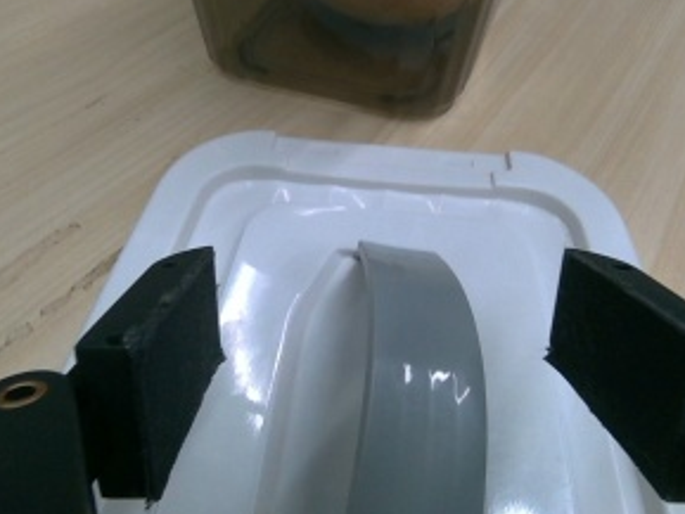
[request] What is the depth value of the spot at (323, 401)?
[reply] 0.147 m
[request] Tell me the distance between the camera and the spot at (373, 448).
[reply] 0.097 m
[request] i need the depth for the spot at (183, 299)
[reply] 0.082 m
